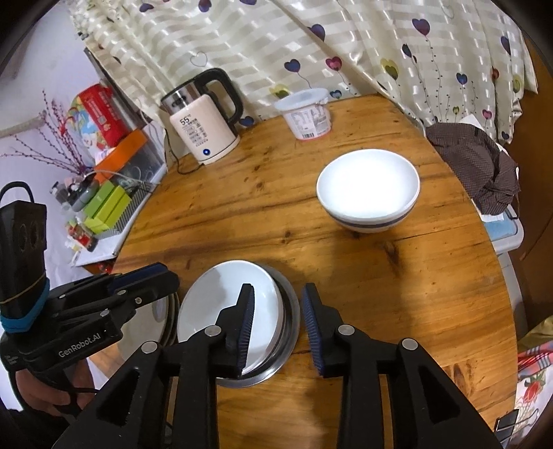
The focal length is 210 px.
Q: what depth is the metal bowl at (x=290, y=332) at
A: 0.160 metres
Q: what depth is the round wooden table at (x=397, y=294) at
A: 0.177 metres
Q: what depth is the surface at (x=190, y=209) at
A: 0.436 metres
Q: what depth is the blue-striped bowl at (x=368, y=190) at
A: 0.233 metres
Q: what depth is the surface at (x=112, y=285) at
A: 0.139 metres
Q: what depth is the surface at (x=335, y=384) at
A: 0.150 metres
